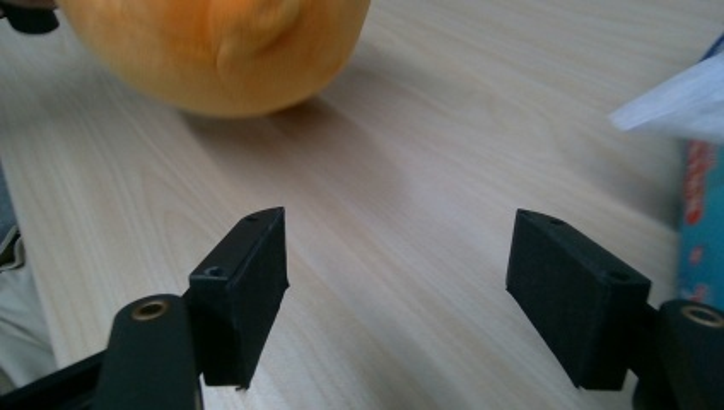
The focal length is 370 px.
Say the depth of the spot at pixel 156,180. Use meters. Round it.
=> 0.22m
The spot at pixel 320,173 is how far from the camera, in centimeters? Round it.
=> 20cm
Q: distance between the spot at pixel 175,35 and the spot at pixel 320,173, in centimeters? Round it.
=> 9cm
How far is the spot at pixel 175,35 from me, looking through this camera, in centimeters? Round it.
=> 14cm
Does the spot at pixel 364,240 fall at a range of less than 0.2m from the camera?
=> yes
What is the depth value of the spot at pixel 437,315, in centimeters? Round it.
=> 15cm
